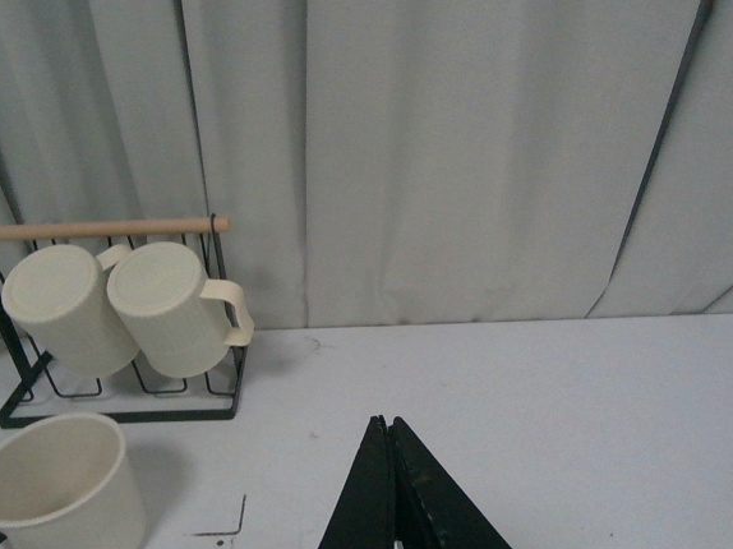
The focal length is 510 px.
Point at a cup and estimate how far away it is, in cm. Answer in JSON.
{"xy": [164, 296], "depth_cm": 38.2}
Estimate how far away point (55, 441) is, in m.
0.359
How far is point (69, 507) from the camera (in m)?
0.295
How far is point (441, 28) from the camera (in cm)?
40.8
